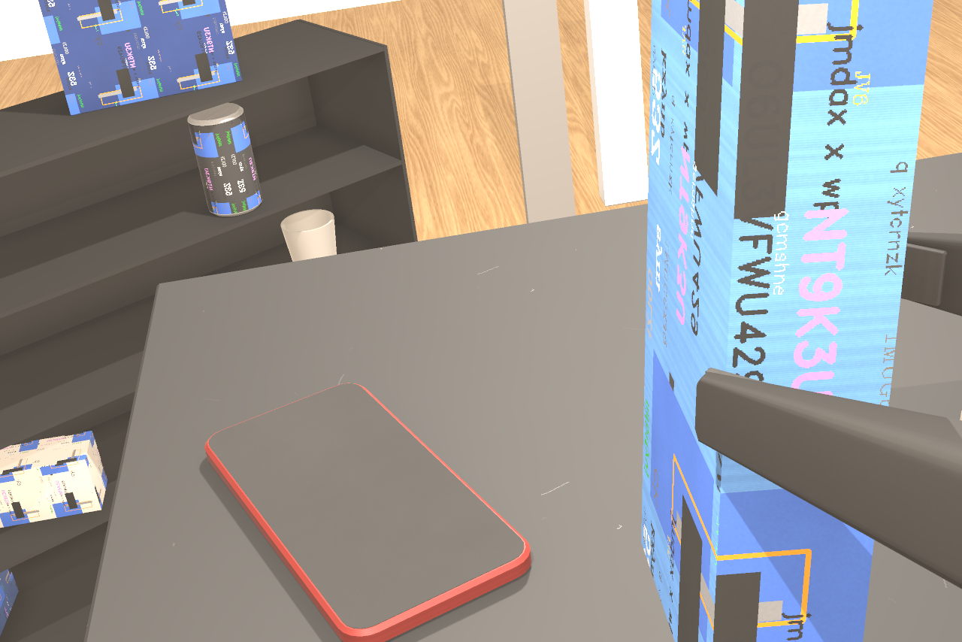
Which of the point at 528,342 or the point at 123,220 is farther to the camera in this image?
the point at 123,220

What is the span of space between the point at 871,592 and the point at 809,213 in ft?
0.731

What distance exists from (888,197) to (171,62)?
52.80 inches

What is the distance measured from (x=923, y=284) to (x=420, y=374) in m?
0.304

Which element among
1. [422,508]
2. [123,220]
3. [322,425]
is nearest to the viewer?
[422,508]

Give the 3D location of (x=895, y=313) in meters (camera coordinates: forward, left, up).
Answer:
(0.262, -0.084, 0.001)

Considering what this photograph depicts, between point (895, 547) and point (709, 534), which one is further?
point (709, 534)

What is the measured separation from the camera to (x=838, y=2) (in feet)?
0.769

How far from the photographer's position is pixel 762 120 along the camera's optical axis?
9.55 inches

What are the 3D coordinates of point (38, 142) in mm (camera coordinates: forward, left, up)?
(1415, 482, 194)

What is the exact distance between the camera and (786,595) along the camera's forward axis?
0.289m

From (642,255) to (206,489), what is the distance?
0.857 feet

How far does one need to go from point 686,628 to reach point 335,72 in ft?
4.778

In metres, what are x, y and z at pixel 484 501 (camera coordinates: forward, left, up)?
(0.489, -0.001, -0.068)

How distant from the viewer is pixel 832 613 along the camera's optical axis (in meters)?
0.292

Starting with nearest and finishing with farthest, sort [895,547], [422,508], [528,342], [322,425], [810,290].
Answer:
1. [895,547]
2. [810,290]
3. [422,508]
4. [322,425]
5. [528,342]

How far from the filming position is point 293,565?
47.0 centimetres

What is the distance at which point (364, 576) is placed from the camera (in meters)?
0.458

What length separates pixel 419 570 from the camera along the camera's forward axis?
1.500 ft

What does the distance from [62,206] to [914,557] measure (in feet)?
4.993

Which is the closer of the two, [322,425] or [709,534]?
[709,534]

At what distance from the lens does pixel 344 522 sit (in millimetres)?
488

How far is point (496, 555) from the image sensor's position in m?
0.460
